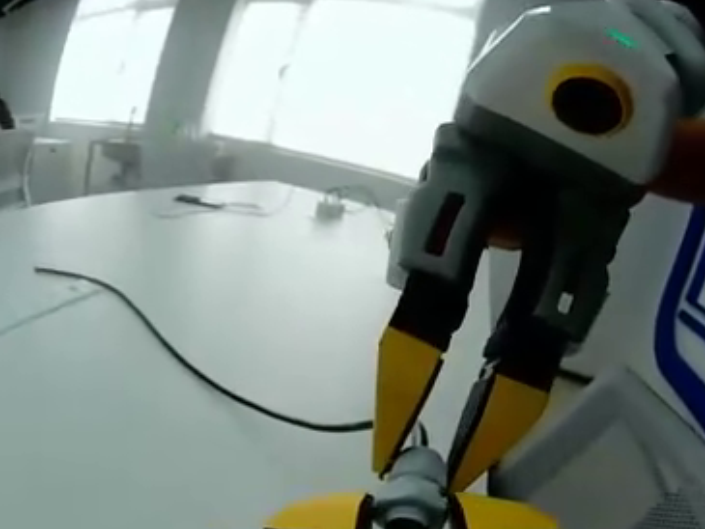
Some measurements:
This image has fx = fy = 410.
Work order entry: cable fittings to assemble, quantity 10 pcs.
Measure pixel x=172, y=161 to the point at x=410, y=501, straight line. Tell me briefly.
189.0 cm
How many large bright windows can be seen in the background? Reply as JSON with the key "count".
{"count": 2}
Depth to the point at x=410, y=501, please. Tell me briefly.
About 10.2 cm from the camera.
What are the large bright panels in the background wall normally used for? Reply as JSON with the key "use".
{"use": "letting daylight into the room"}
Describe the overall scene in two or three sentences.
A robotic gripper with yellow-tipped jaws is working close to a grey fitting at the edge of a white table. A dark cable curves across the tabletop, and a few small items lie farther back. Bright windows light the room behind.
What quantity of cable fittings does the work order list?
10 pcs
What's nearer the camera in this picture, pixel x=196, y=114 or pixel x=628, y=165? Tell me briefly.
Going with pixel x=628, y=165.
